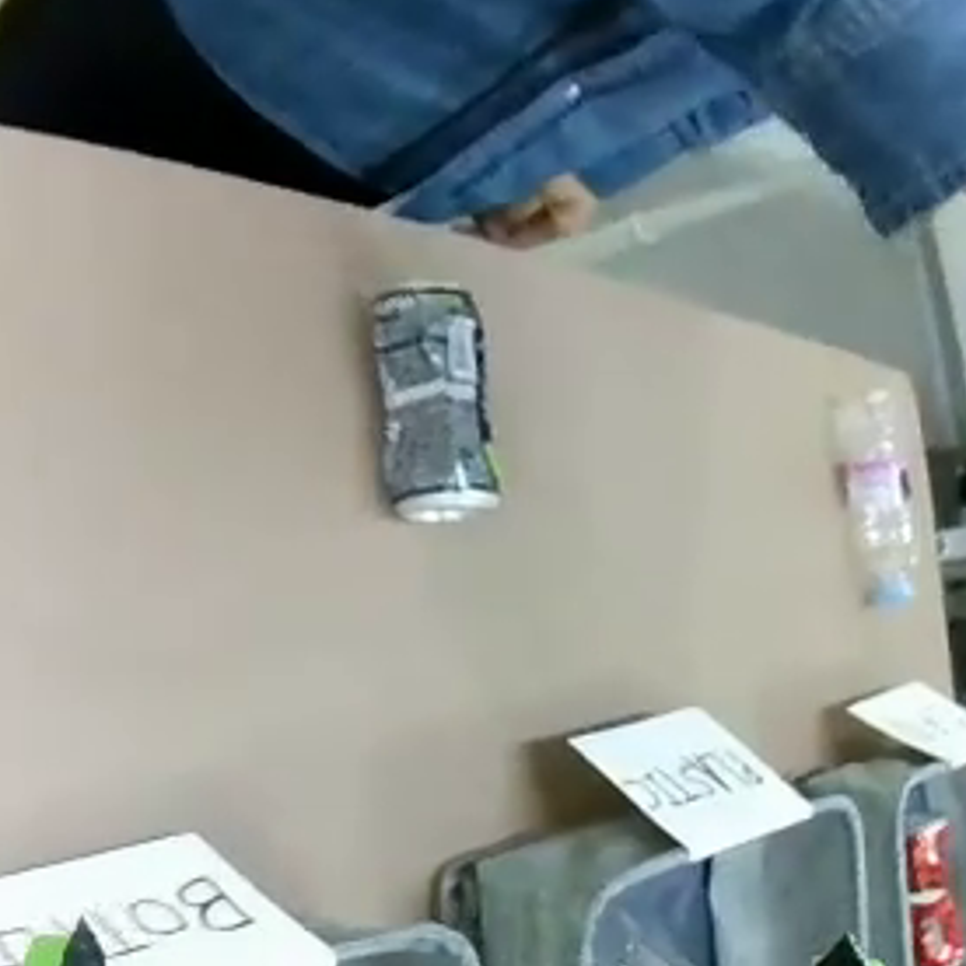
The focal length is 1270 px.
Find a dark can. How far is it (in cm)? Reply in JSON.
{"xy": [442, 477], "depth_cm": 60.4}
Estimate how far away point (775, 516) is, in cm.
89.9
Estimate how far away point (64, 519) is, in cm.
51.3
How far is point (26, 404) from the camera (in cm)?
50.5
